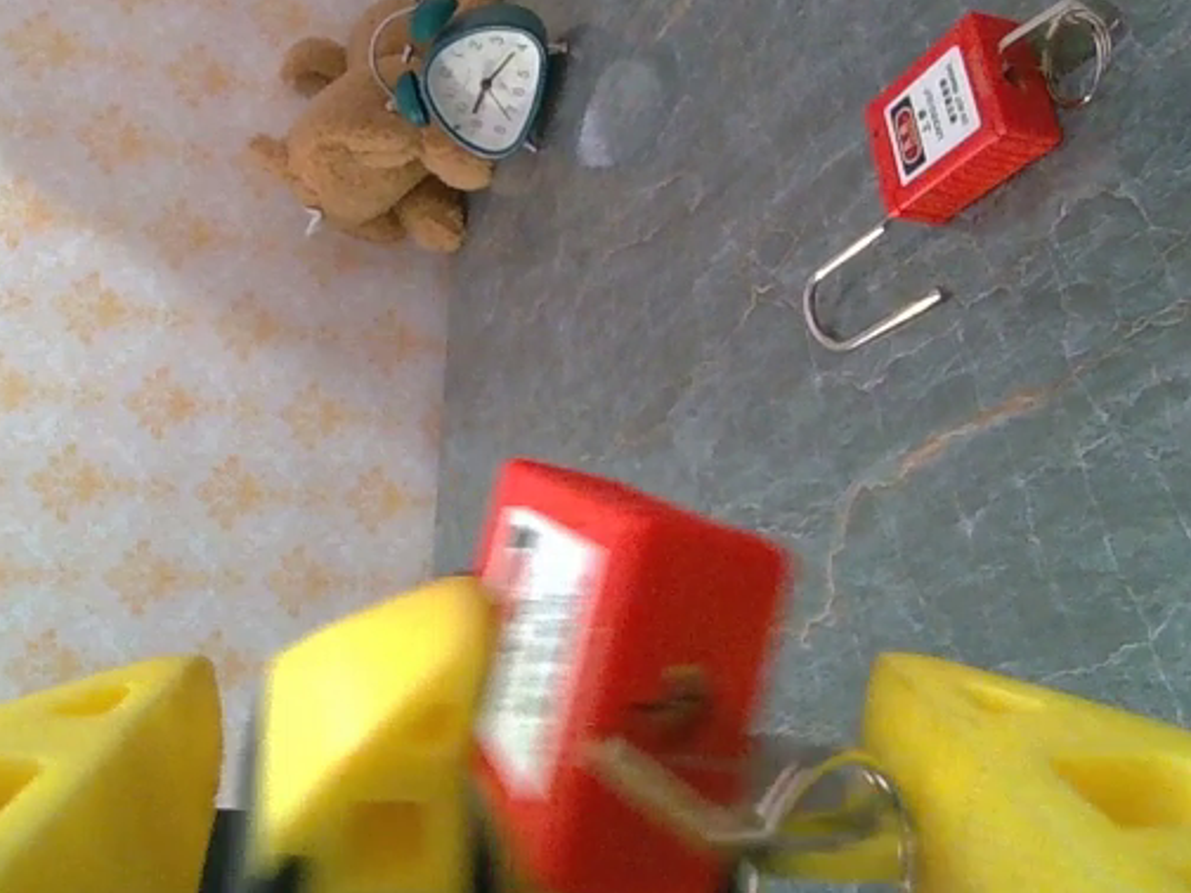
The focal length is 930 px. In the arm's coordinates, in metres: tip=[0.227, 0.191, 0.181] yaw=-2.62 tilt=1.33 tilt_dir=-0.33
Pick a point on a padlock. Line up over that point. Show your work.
Padlock: at (967, 116)
Where the gripper would land: (563, 698)
Gap right in the picture: about -0.056 m, after correcting for the viewing angle (in raw pixels, the point is right of the landing spot)
Gap up in the picture: about 0.141 m
Picture right, in the arm's axes = (cos(yaw), sin(yaw)) = (cos(-2.62), sin(-2.62)) = (-0.867, -0.498)
Picture up, in the arm's axes = (-sin(yaw), cos(yaw)) = (0.498, -0.867)
Move = gap right * picture right + gap up * picture up = -0.056 * (-0.867, -0.498) + 0.141 * (0.498, -0.867) = (0.119, -0.094) m
New position = tip + move = (0.227, 0.191) + (0.119, -0.094) = (0.346, 0.097) m
Length of the move = sqrt(0.119^2 + (-0.094)^2) = 0.152 m
Lined up before moving (within 0.02 m)? 0.152 >= 0.02, so no
